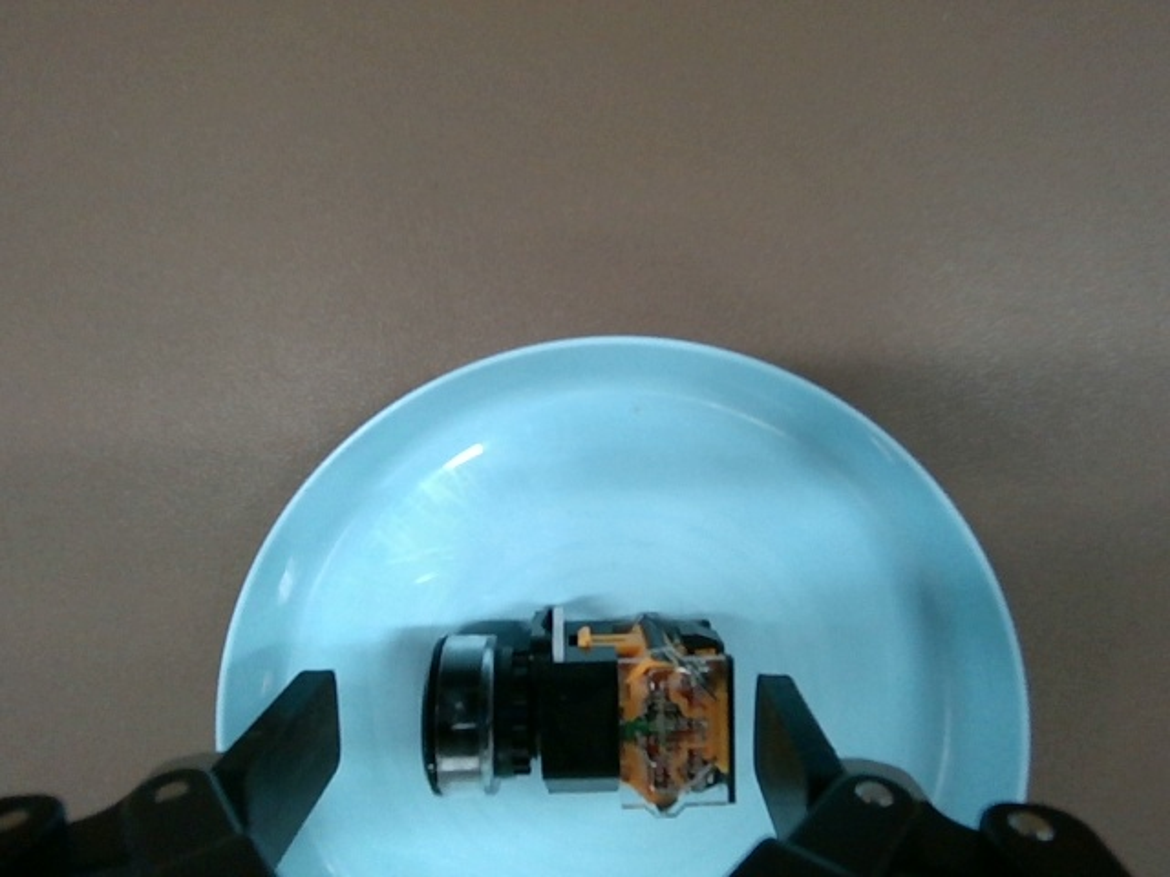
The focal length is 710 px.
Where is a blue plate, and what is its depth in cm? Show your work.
Pixel: (604, 475)
Edges: (236, 607), (1004, 607)
Size in pixels = 1004 − 236 = 768 px
Physical size ≈ 17.4 cm
Depth = focal length × physical size / size in pixels = 710 × 17.4 / 768 = 16.1 cm
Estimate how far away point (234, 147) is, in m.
0.178
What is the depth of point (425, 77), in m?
0.177
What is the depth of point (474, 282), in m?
0.178
